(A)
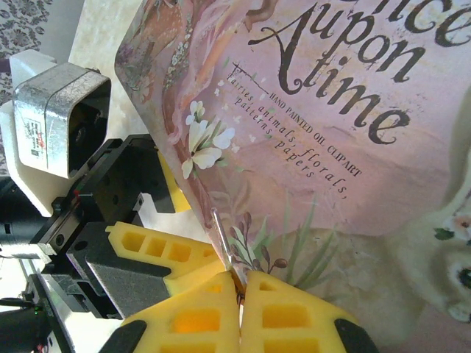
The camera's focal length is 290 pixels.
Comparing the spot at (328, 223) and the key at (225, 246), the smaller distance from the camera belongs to the spot at (328, 223).
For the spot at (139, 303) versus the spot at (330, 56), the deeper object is the spot at (139, 303).
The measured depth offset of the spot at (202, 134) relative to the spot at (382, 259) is 0.055 m.
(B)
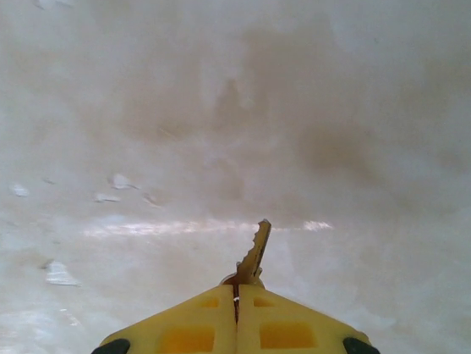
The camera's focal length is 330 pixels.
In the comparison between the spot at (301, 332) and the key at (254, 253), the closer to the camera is the spot at (301, 332).
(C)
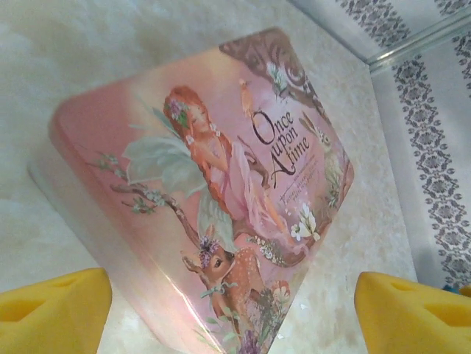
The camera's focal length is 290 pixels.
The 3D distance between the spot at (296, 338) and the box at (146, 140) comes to 0.286 m.
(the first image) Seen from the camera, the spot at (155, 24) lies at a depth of 0.170 m.
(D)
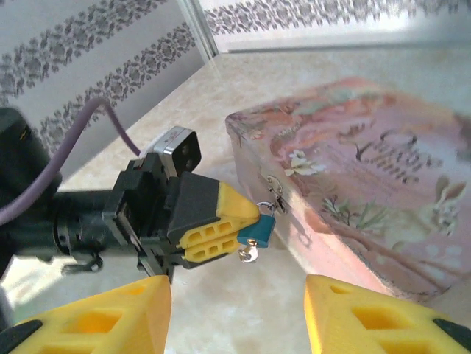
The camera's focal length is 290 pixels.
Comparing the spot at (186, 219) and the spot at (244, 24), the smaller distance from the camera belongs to the spot at (186, 219).
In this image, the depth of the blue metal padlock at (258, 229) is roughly 0.221 m.
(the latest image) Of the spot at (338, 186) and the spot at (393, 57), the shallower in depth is the spot at (338, 186).
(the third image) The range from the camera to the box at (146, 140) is 0.152 m.
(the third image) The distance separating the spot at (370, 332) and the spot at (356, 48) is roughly 0.800 m.
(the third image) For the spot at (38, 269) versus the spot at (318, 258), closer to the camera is the spot at (38, 269).
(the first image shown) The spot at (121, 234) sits 0.141 m from the camera.
